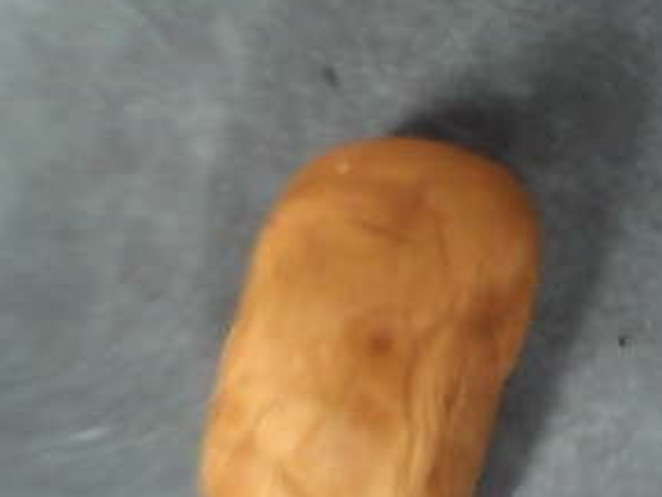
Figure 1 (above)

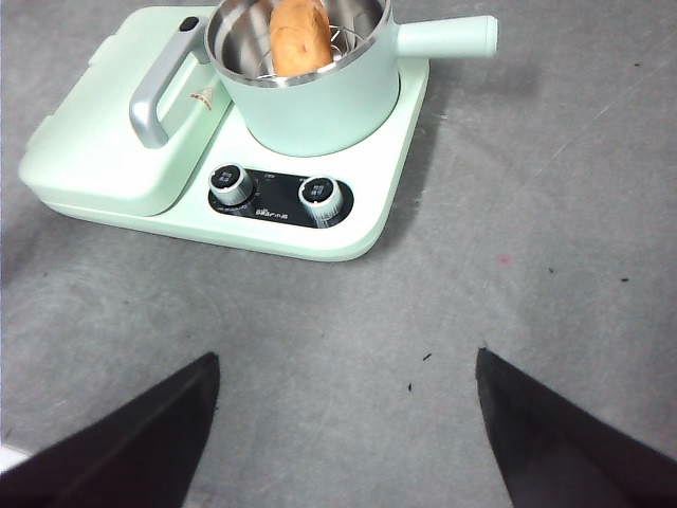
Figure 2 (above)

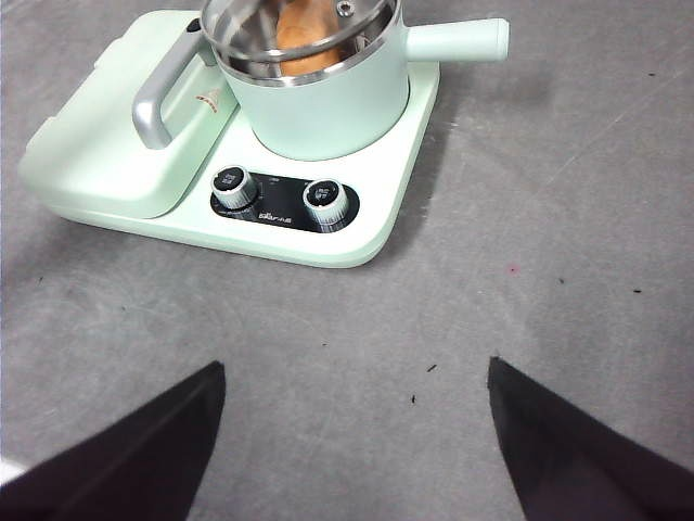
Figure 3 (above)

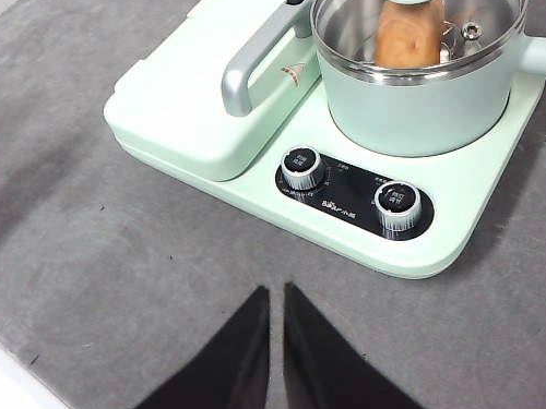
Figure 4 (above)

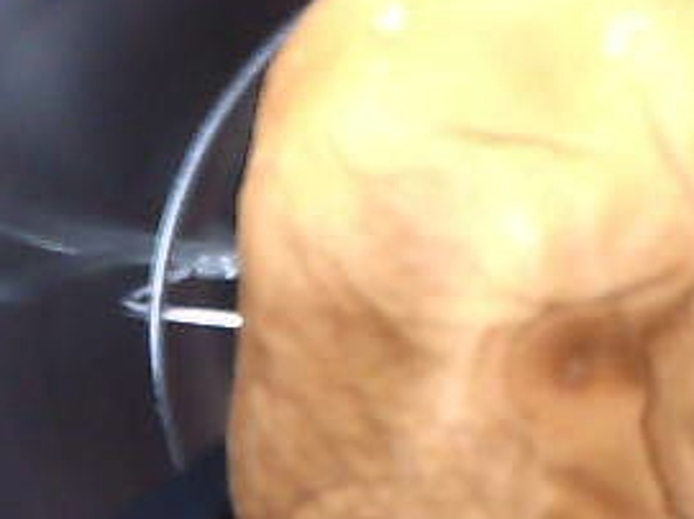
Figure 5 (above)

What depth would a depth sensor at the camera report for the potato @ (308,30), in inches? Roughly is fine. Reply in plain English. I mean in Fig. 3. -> Depth: 15 inches.
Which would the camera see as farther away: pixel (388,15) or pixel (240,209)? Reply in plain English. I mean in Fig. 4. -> Pixel (240,209) sits farther back.
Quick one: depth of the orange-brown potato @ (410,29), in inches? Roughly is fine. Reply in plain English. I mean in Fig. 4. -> About 14 inches.
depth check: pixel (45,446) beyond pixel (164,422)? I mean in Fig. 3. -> Yep
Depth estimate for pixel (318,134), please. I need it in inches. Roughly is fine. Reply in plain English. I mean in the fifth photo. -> Close to 3 inches.
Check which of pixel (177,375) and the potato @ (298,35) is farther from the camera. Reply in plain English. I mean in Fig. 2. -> Probably the potato @ (298,35).
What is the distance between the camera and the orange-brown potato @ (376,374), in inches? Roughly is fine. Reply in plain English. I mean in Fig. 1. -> I'd say 7 inches.
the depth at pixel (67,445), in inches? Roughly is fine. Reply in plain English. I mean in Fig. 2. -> Close to 3 inches.
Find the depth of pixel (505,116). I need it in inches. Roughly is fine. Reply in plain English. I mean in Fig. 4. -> Looks like 16 inches.
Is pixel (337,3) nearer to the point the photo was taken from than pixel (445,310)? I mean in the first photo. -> Nope
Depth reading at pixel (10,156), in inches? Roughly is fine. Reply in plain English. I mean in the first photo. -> Pixel (10,156) sits about 10 inches away.
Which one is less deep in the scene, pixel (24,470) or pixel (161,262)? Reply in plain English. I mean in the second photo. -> That's pixel (24,470).
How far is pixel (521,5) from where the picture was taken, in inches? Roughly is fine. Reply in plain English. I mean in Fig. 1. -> Around 8 inches.
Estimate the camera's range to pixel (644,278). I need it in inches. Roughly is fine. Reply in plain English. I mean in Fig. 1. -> Somewhere near 8 inches.
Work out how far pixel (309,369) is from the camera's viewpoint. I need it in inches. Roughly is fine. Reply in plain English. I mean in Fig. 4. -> Roughly 3 inches from the viewpoint.
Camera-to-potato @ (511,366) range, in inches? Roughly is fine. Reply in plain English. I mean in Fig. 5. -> Approximately 3 inches.
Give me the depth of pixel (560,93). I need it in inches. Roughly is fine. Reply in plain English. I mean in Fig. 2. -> Estimated at 19 inches.
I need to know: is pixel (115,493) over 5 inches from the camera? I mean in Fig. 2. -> Nope
